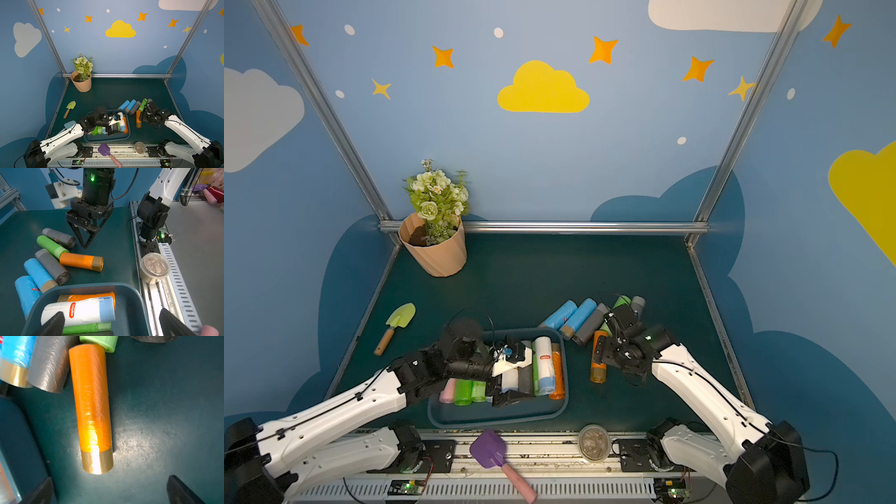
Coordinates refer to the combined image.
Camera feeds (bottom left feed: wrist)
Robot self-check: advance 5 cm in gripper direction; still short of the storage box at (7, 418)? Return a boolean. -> True
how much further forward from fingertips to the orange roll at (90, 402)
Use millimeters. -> 80 mm.
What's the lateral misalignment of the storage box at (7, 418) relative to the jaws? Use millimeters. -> Left by 139 mm.
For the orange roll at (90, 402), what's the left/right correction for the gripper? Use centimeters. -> Left by 2.2 cm.
